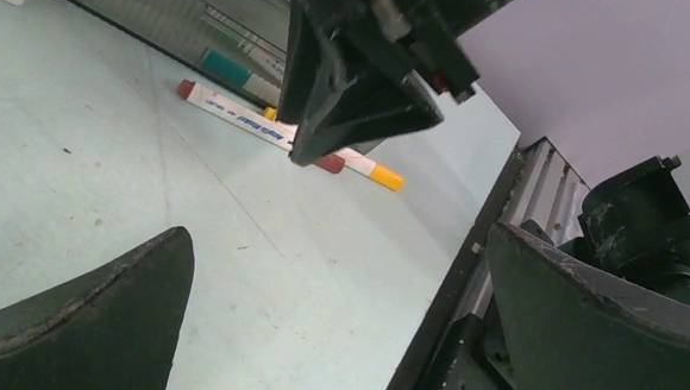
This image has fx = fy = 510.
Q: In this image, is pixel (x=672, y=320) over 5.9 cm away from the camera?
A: Yep
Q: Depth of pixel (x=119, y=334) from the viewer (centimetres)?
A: Estimated at 10.3 cm.
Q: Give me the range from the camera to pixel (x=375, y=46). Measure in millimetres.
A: Around 175 mm.
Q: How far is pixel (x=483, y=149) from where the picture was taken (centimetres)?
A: It's about 54.6 cm away.
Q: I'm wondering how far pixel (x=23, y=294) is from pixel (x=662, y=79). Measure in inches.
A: Straight line: 25.6 in.
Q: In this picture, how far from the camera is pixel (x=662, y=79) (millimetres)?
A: Close to 585 mm.
